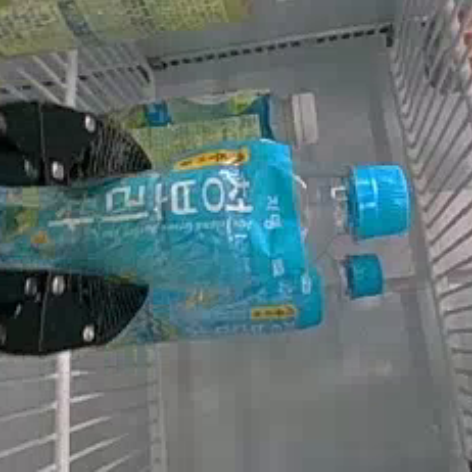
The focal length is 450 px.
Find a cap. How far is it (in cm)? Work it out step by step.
Position in the image: (379, 197)
Edge pixels: (379, 166), (379, 236)
Apparent size = 236 - 166 = 70 px
Actual size ~ 2.7 cm
Distance = focal length * actual size / apparent size = 450 * 2.7 / 70 = 17.4 cm
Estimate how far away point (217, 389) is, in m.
0.447
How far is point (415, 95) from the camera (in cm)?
41.8
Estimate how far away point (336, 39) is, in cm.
50.0
